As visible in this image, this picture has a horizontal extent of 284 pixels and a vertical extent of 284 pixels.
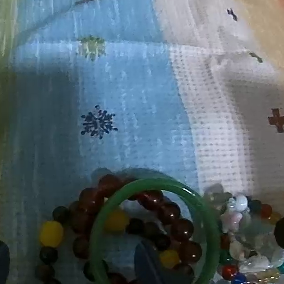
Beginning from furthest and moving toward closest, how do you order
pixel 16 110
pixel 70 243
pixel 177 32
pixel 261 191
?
pixel 177 32 → pixel 261 191 → pixel 16 110 → pixel 70 243

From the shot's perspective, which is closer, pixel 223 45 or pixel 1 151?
pixel 1 151

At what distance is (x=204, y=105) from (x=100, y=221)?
0.111m

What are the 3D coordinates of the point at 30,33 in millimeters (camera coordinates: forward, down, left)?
(186, -84, 79)

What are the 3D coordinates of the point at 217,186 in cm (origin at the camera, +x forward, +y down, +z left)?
(17.3, 2.7, -4.9)

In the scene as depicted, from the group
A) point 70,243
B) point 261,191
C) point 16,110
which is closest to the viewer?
point 70,243

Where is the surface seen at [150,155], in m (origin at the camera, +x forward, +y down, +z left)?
(0.170, 0.008, -0.005)

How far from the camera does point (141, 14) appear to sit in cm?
21.6

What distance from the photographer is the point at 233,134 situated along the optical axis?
7.50 inches

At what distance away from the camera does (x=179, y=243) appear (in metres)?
0.148

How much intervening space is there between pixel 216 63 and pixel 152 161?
10.4 centimetres

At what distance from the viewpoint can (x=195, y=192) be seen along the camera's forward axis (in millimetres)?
152

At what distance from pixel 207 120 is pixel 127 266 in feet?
0.357

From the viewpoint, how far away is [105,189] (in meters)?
0.144

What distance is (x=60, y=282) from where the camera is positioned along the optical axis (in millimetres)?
127

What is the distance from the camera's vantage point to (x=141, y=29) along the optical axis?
0.686 ft

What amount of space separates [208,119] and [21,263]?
15.0 cm

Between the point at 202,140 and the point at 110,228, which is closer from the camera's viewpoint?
the point at 110,228

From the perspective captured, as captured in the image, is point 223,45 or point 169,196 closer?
point 169,196

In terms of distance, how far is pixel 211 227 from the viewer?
14.8cm

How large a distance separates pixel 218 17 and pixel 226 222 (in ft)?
0.612

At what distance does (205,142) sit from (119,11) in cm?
12.6

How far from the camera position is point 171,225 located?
0.151 metres
